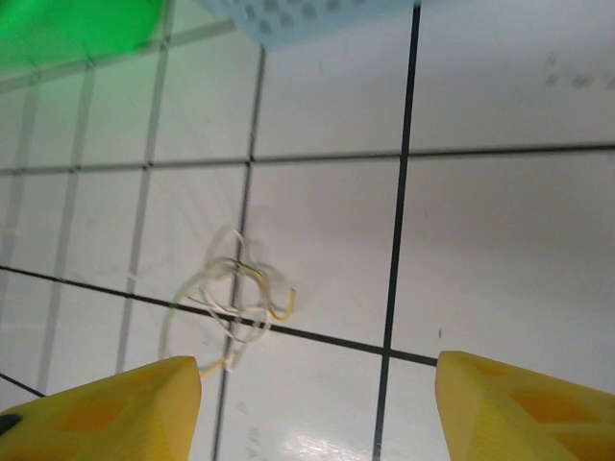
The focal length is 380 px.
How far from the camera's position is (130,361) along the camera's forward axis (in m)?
0.28

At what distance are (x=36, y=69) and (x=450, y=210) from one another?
445 mm

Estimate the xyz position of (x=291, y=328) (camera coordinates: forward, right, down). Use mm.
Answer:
(216, -9, 54)

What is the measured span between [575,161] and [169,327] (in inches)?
9.89

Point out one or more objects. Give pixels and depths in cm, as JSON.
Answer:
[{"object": "table", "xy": [500, 240], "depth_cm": 17.0}]

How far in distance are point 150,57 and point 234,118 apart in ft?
0.38

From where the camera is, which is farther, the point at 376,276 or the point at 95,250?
the point at 95,250

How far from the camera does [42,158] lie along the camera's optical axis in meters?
0.37

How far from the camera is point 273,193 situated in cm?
23.2

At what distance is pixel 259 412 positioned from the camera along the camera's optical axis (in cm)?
21.9

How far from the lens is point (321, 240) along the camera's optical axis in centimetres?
21.3

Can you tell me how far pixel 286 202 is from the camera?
0.23m

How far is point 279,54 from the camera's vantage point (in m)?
0.24

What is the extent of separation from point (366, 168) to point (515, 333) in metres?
0.11

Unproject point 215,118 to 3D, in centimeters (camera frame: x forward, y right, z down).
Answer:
(26.3, -6.3, -8.0)

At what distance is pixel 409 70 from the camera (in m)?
0.20

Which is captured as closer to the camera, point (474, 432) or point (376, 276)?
point (474, 432)

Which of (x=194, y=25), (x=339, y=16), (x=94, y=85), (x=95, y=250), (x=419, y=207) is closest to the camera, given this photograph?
(x=419, y=207)
